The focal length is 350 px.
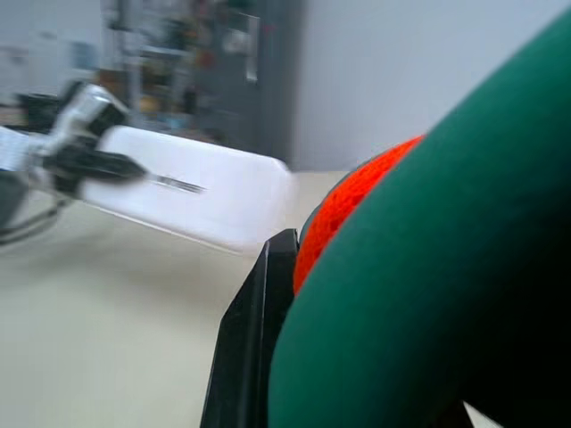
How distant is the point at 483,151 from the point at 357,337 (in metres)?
0.034

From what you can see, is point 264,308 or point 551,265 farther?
point 264,308

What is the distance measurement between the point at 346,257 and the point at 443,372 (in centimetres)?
2.4

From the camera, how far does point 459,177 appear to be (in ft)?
0.168

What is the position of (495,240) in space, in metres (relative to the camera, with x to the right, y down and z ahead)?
(0.030, 0.004, 0.049)

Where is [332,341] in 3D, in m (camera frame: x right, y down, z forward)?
(0.009, 0.021, 0.058)

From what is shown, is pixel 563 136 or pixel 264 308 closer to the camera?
pixel 563 136

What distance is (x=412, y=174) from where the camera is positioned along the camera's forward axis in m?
0.058

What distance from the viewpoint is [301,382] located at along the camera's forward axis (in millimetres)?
61

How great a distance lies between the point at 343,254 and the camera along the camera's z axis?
0.062 metres

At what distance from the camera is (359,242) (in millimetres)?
60

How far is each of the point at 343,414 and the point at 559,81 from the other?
0.192 feet

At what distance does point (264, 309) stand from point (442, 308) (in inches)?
1.30

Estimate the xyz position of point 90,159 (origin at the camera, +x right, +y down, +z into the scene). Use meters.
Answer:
(-0.157, -0.045, 0.289)

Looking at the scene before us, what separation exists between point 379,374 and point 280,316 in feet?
0.071

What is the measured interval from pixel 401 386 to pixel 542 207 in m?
0.034

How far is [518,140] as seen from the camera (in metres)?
0.047

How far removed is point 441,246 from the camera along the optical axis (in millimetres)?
52

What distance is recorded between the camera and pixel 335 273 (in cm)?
6.1

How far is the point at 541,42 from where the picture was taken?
5.0 centimetres
